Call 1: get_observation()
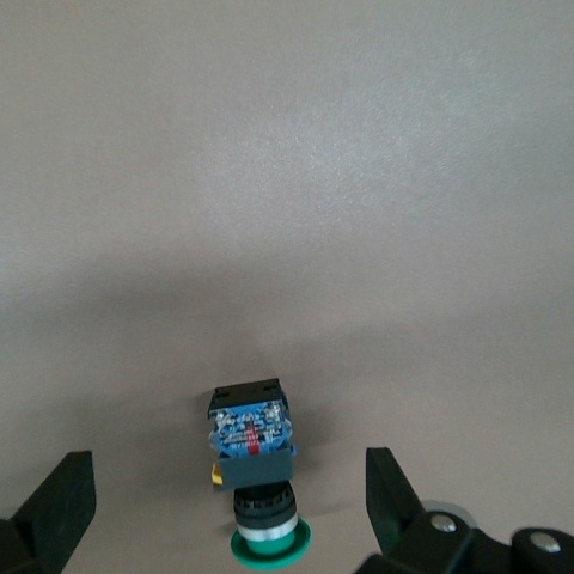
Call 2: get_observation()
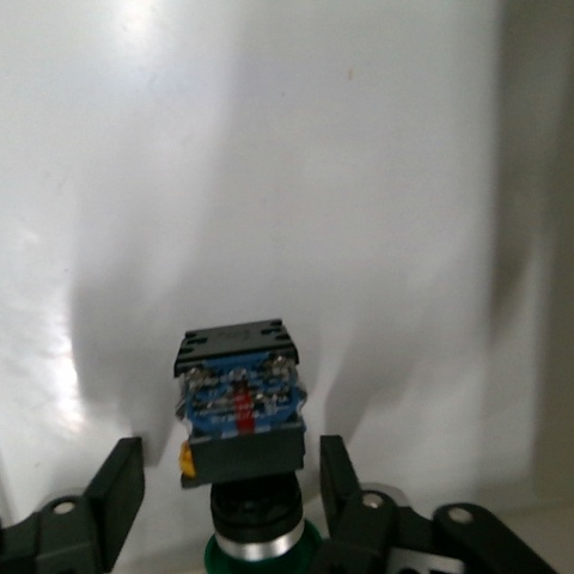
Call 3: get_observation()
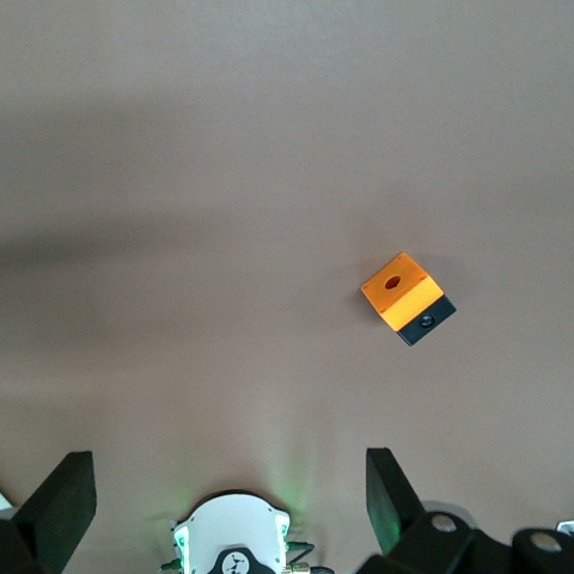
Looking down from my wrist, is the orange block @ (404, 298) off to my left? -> nope
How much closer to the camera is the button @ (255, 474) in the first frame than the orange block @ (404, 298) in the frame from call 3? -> 32.9 cm
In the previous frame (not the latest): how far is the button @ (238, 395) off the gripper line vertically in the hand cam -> up by 3.5 cm
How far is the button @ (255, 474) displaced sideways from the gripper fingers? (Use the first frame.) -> right by 0.9 cm
